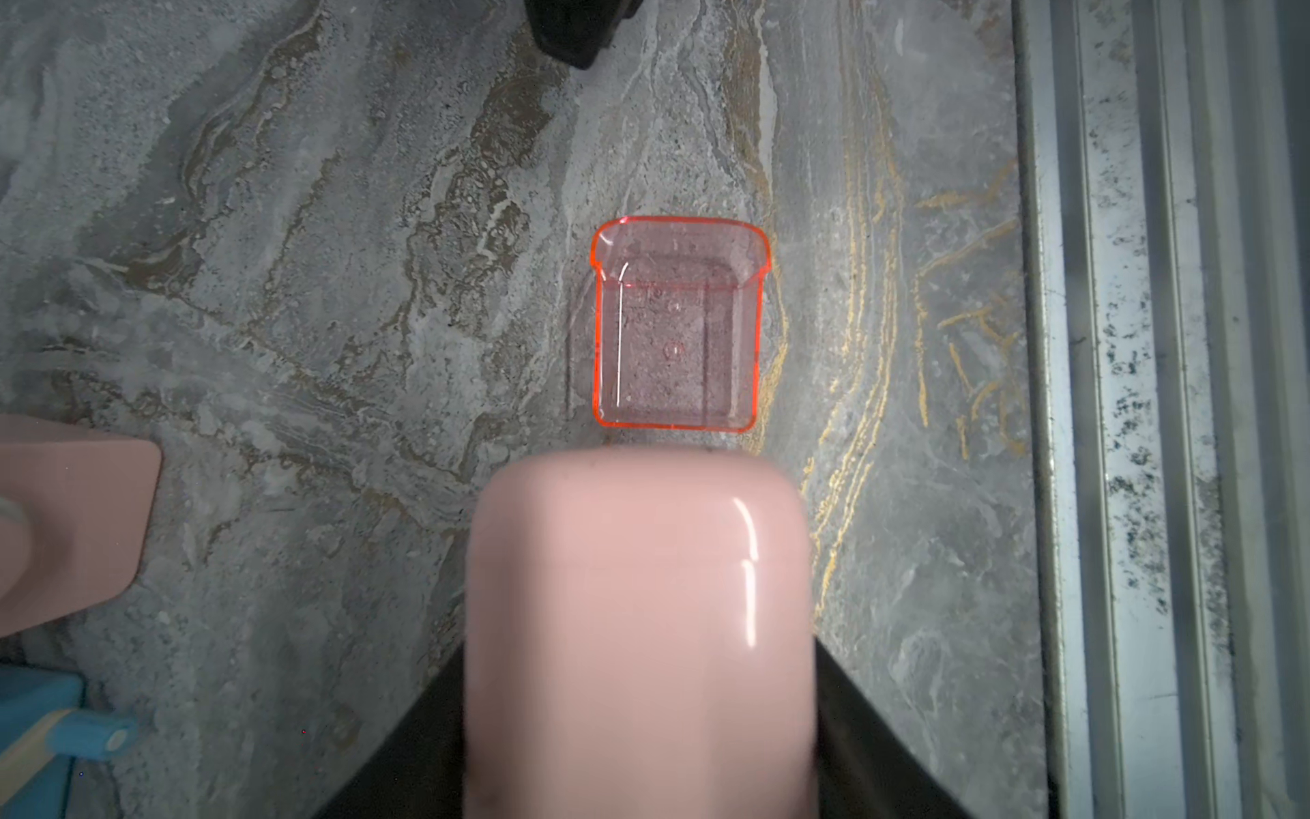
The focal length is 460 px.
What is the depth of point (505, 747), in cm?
6.3
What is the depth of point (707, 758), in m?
0.06
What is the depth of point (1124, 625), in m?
0.16
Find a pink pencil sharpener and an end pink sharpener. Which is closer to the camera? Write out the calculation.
Pink pencil sharpener: at (679, 268), depth ≈ 17.3 cm
End pink sharpener: at (638, 646), depth ≈ 6.3 cm
Compare the depths: 6.3 < 17.3
Closer: end pink sharpener
